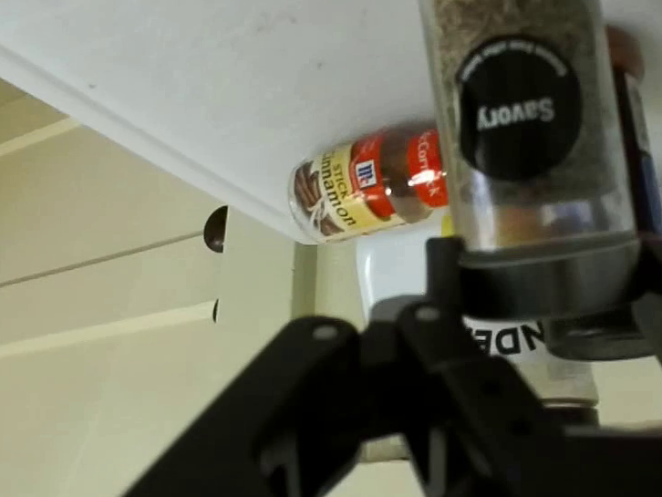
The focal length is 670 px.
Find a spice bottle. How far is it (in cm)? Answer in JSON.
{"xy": [368, 189], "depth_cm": 30.1}
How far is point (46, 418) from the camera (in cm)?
89.4
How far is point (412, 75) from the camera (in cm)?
28.0
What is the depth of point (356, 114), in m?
0.307
